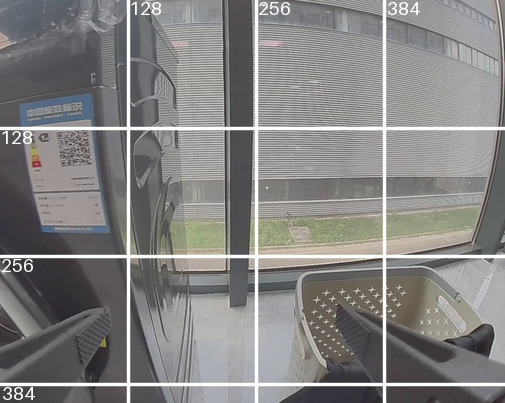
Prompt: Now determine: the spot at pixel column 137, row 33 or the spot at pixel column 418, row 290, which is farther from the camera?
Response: the spot at pixel column 418, row 290

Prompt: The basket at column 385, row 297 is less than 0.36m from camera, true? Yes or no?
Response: no

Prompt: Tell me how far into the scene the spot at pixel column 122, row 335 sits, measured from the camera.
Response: around 0.210m

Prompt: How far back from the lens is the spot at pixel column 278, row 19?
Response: around 0.669m

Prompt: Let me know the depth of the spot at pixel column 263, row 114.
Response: around 0.782m

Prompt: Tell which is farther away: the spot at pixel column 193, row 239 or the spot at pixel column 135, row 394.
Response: the spot at pixel column 193, row 239

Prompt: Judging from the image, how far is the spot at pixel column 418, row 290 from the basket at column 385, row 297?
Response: around 0.089m

